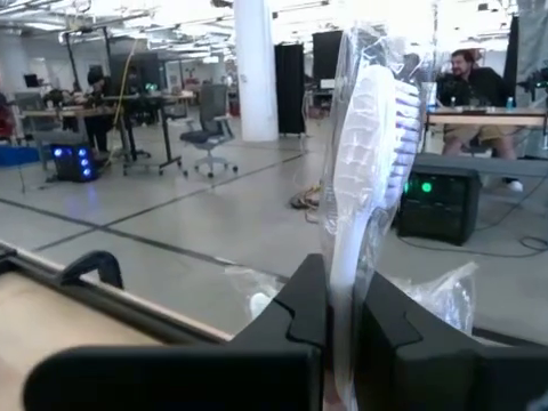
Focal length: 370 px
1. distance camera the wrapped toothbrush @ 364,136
about 0.3 feet
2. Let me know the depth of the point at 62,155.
about 15.2 feet
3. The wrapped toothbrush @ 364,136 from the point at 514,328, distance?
about 6.6 feet
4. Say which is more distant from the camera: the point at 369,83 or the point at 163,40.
the point at 163,40
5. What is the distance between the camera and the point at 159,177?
about 15.4 feet
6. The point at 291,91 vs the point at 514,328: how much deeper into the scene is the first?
about 15.6 feet
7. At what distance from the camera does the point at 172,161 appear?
about 16.8 feet
